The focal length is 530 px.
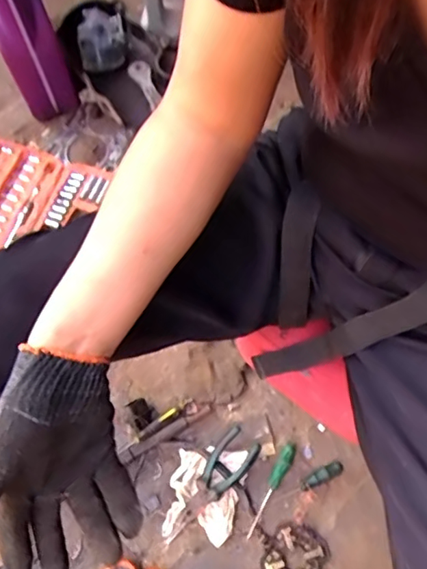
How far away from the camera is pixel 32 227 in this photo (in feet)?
2.948

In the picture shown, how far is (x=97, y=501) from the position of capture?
14.98 inches

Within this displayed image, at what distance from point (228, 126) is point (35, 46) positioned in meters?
0.666

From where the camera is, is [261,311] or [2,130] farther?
[2,130]

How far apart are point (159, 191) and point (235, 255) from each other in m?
0.158

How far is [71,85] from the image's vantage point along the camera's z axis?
1.016 m

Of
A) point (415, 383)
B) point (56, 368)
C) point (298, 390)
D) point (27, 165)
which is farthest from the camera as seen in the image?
point (27, 165)

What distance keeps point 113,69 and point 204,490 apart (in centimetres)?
77.8

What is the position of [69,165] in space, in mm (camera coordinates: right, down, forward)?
(-259, -215, 959)

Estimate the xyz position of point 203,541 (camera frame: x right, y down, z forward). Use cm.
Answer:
(-1.4, 36.2, 74.7)

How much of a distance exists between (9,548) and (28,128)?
821 mm

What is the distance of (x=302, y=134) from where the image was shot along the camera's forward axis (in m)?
0.499

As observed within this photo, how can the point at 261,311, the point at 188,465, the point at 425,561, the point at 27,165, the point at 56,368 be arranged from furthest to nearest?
the point at 27,165 → the point at 188,465 → the point at 261,311 → the point at 425,561 → the point at 56,368

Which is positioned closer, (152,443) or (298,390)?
(298,390)

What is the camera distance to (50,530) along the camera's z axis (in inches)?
15.18

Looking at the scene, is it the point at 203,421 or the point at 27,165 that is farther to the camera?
the point at 27,165

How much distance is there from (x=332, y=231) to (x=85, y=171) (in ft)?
1.942

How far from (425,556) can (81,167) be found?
0.787m

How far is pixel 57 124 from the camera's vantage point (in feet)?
3.264

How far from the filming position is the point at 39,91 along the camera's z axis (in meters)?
0.990

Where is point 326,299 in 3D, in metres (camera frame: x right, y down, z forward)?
(0.114, 0.015, 0.536)

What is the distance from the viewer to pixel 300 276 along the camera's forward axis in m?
0.525

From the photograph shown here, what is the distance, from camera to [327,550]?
0.748 m
